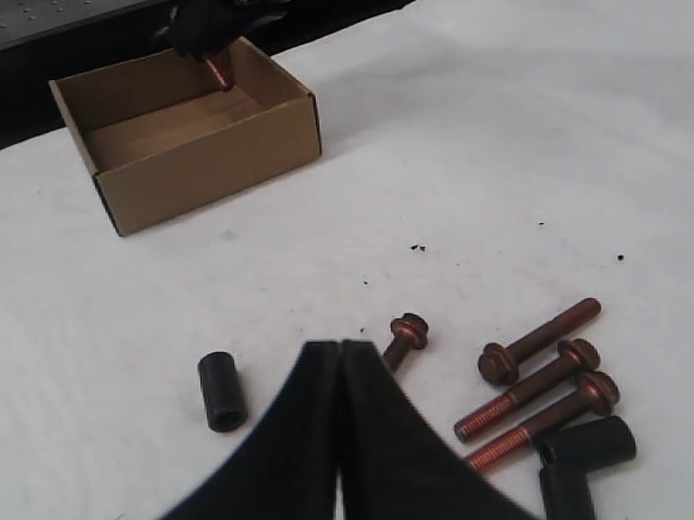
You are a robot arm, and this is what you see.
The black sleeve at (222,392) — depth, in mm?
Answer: 283
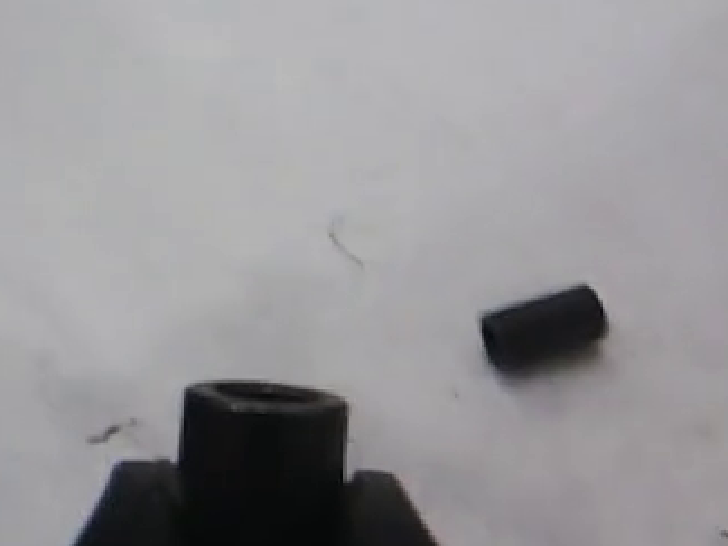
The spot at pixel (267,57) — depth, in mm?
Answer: 455
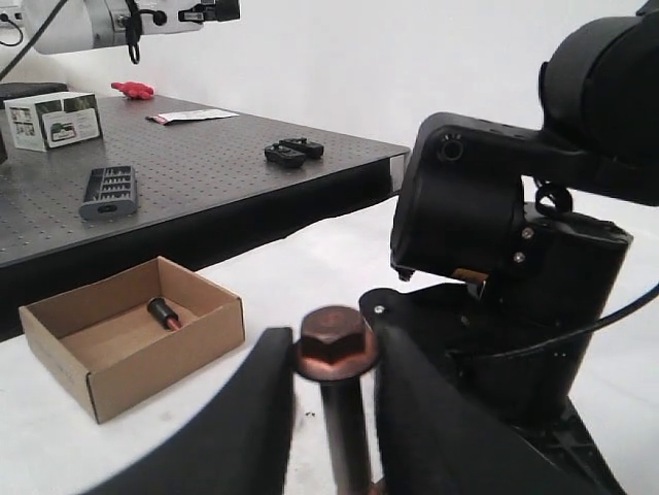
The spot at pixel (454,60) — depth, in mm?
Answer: 857
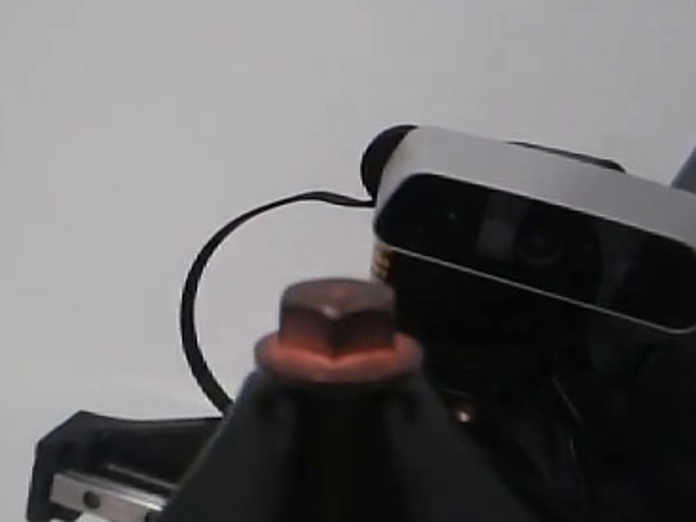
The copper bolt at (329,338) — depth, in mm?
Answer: 108
